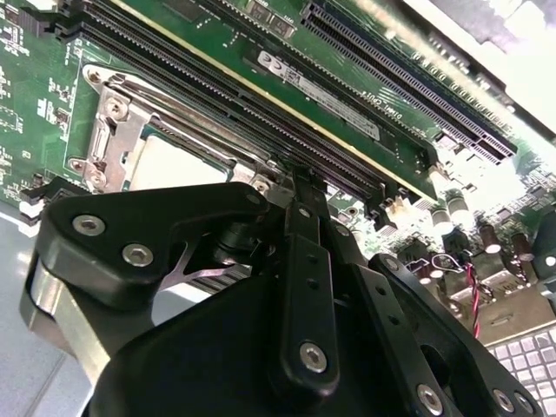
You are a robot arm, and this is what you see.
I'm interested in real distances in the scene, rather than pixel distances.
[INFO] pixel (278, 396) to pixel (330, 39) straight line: 0.097 meters
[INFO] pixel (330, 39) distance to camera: 0.105 meters
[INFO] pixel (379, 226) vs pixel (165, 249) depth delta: 0.067 meters
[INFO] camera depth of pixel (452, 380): 0.088 meters
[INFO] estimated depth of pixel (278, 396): 0.062 meters
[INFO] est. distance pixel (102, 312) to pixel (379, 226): 0.110 meters
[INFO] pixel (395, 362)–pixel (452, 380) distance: 0.030 meters
